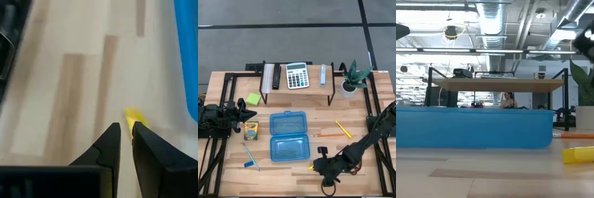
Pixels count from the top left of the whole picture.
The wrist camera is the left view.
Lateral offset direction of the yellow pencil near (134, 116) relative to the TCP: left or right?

right

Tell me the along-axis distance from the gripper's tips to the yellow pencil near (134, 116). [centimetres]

5.4 centimetres

